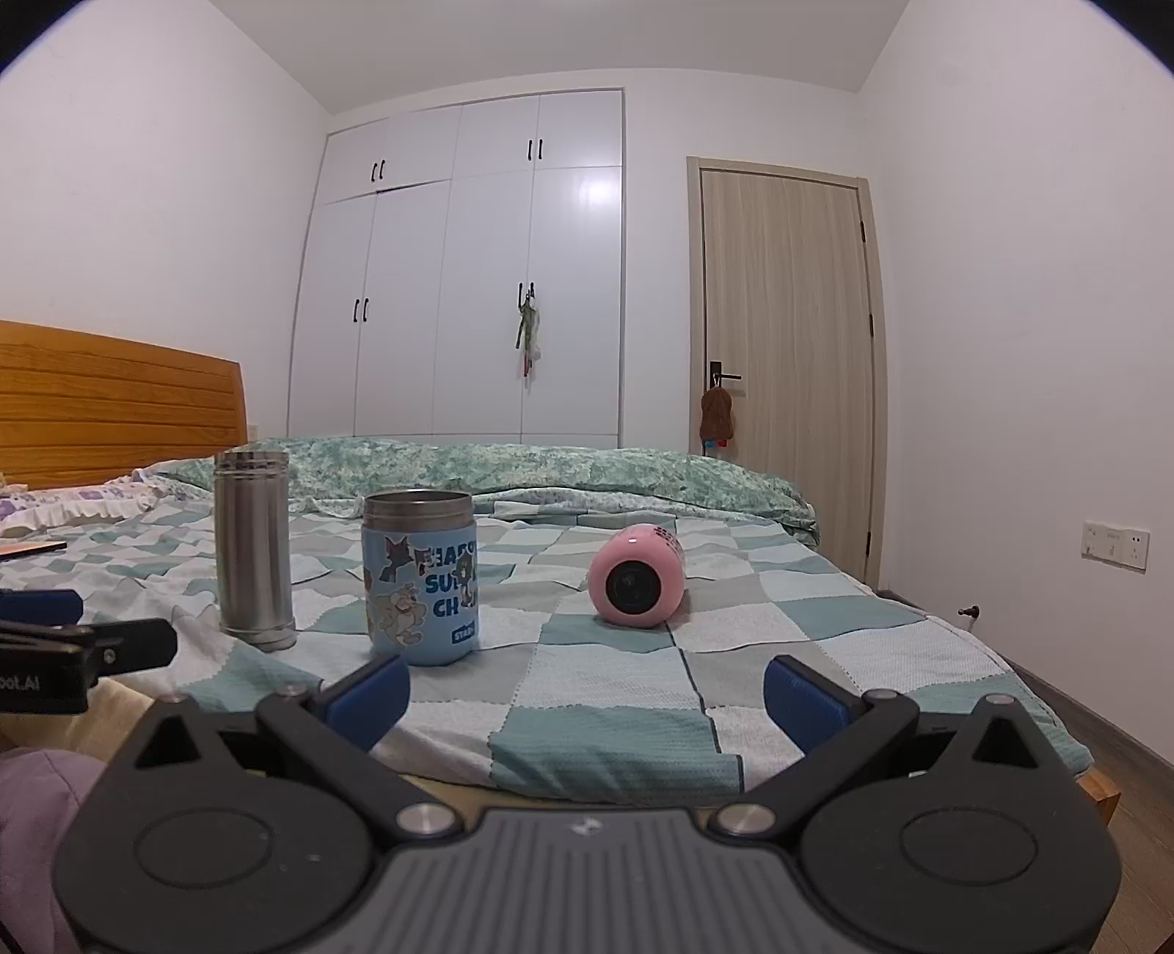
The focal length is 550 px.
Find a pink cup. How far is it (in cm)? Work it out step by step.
Location: (637, 571)
Edge pixels: (588, 575), (684, 575)
Size in pixels = 684 - 588 = 96 px
Physical size ≈ 8.0 cm
Distance from the camera = focal length · physical size / size in pixels = 550 · 8.0 / 96 = 45.8 cm
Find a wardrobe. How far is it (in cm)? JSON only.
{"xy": [450, 213], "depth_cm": 232.1}
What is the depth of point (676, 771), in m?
0.202
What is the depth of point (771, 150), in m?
2.129
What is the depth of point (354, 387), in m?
2.472
